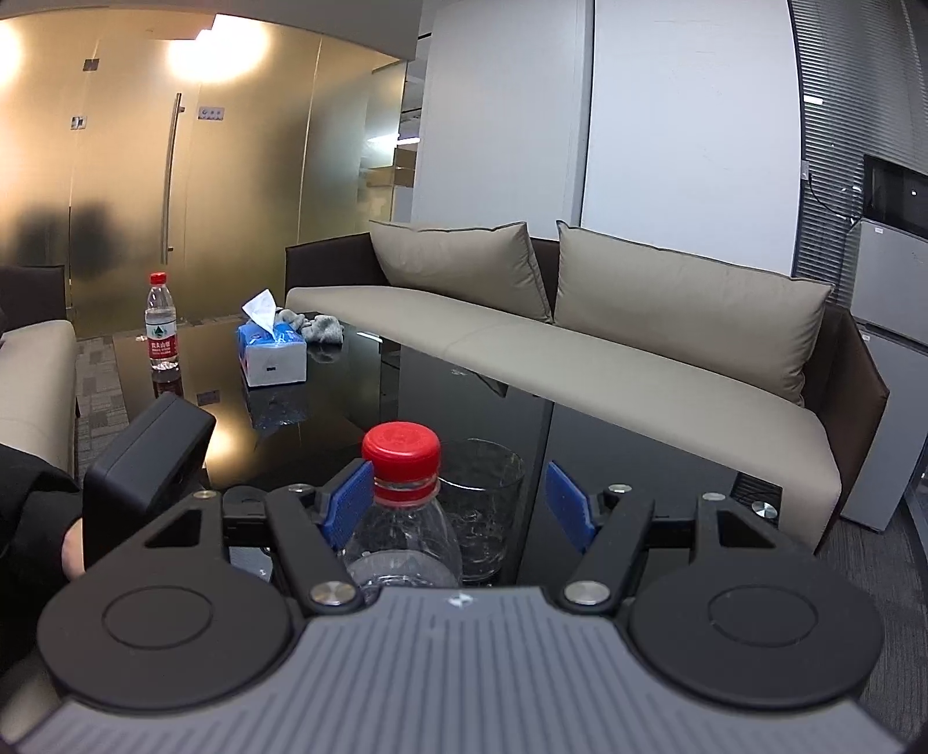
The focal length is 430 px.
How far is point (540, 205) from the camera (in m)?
1.881
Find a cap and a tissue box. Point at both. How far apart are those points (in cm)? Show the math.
Cap: at (404, 451), depth ≈ 14.2 cm
Tissue box: at (268, 359), depth ≈ 66.8 cm
Gap across the image ≈ 30.6 cm
Depth gap = 66.8 − 14.2 = 52.6 cm
Straight-line distance = √(gap across the image² + depth gap²) = √(30.6² + 52.6²) = 60.9 cm
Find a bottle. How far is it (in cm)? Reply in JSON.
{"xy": [159, 312], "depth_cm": 64.9}
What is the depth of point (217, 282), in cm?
279.1
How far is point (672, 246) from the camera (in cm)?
154.6
